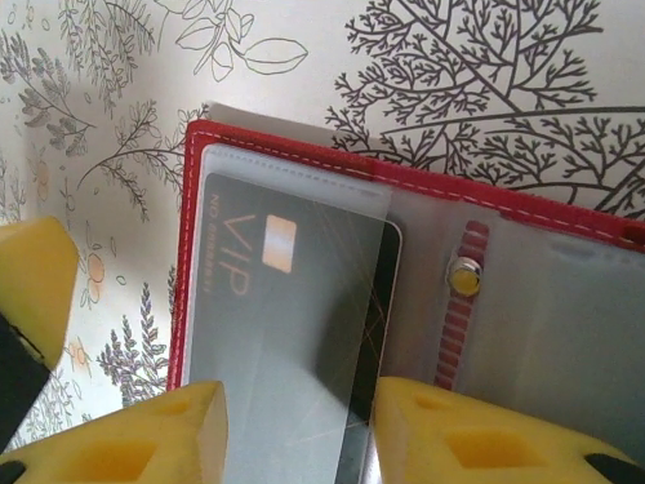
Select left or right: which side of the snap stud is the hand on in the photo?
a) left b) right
a)
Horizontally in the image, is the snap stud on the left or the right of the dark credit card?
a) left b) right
b)
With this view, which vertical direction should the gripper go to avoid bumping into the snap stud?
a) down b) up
a)
